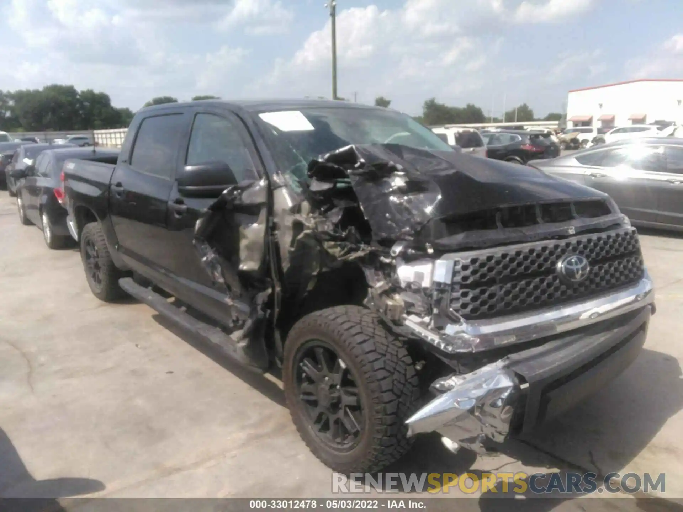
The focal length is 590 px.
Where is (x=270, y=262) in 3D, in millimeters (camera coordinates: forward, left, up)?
(3227, 392, -38)

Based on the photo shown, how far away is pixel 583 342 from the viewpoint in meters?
2.75

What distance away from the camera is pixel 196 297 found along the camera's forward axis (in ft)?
13.4

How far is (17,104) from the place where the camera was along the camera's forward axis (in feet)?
252

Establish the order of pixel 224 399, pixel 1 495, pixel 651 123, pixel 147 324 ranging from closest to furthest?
pixel 1 495
pixel 224 399
pixel 147 324
pixel 651 123

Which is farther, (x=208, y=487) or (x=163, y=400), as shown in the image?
(x=163, y=400)

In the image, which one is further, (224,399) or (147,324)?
(147,324)

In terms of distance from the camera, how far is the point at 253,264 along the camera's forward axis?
326 centimetres

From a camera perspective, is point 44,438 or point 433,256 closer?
point 433,256

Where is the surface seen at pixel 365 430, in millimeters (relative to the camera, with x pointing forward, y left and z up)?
(2748, -114, -818)

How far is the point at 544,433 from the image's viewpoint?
11.3 feet

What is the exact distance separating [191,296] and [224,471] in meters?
1.41

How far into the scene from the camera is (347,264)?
2.98 m

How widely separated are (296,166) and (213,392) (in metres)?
1.71

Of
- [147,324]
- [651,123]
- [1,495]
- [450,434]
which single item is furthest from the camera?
[651,123]

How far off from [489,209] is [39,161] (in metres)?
9.18

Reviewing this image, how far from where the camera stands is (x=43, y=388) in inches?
165

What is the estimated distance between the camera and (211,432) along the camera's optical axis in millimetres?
3551

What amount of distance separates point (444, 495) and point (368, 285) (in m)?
1.12

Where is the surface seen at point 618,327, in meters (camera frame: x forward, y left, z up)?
(2.97, -1.40, -0.36)

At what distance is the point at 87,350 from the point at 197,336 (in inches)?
55.1

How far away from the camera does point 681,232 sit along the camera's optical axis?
28.8 feet

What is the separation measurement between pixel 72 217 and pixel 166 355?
2.54 meters
